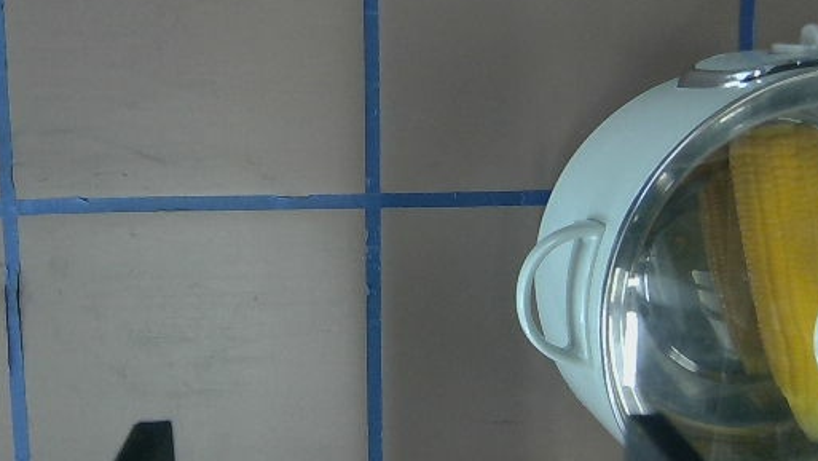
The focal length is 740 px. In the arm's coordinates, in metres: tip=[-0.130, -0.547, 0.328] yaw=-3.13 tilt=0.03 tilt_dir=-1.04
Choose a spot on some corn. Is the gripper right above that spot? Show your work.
Corn: pixel (719, 219)
Going straight down, the gripper lands at: (363, 218)
Gap right in the image ≈ 0.212 m
Gap up in the image ≈ 0.005 m
Image right, in the arm's axes = (cos(yaw), sin(yaw)) = (cos(-3.13), sin(-3.13)) = (-1.000, -0.012)
Image up, in the arm's axes = (-sin(yaw), cos(yaw)) = (0.012, -1.000)
Move = gap right · image right + gap up · image up = 0.212 · (-1.000, -0.012) + 0.005 · (0.012, -1.000) = (-0.212, -0.008) m
Goal = tip + move = (-0.130, -0.547) + (-0.212, -0.008) = (-0.342, -0.555) m
Distance to move = √((-0.212)² + (-0.008)²) = 0.212 m
Lined up (within 0.02 m)? 0.212 ≥ 0.02, so no
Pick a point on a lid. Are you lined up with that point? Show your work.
Lid: pixel (726, 256)
Going straight down, the gripper lands at: (363, 218)
Gap right in the image ≈ 0.218 m
Gap up in the image ≈ -0.019 m
Image right, in the arm's axes = (cos(yaw), sin(yaw)) = (cos(-3.13), sin(-3.13)) = (-1.000, -0.012)
Image up, in the arm's axes = (-sin(yaw), cos(yaw)) = (0.012, -1.000)
Move = gap right · image right + gap up · image up = 0.218 · (-1.000, -0.012) + (-0.019) · (0.012, -1.000) = (-0.218, 0.016) m
Goal = tip + move = (-0.130, -0.547) + (-0.218, 0.016) = (-0.348, -0.531) m
Distance to move = √((-0.218)² + 0.016²) = 0.219 m
Lined up (within 0.02 m)? 0.219 ≥ 0.02, so no
